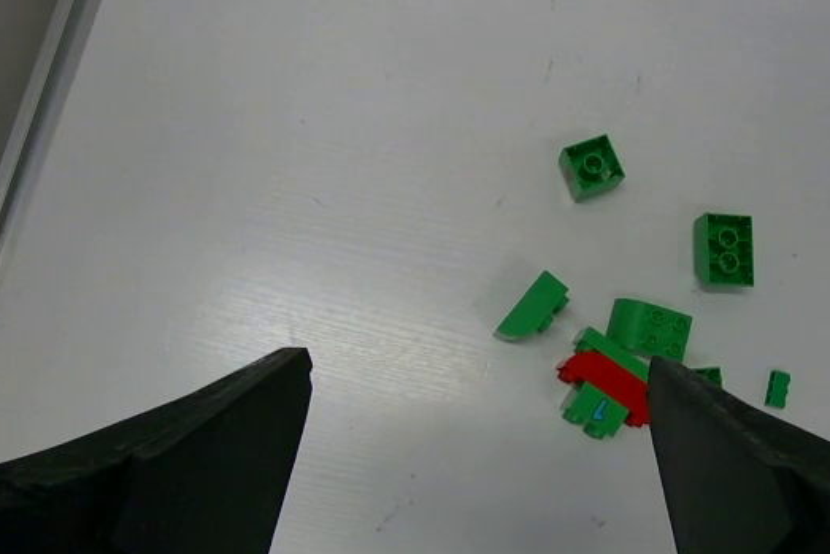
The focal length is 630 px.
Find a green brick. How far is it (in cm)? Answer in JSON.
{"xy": [589, 410], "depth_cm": 36.5}
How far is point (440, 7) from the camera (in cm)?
43.1
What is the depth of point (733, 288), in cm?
41.7
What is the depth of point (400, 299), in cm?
39.5
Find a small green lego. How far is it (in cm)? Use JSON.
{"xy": [543, 300], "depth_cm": 37.1}
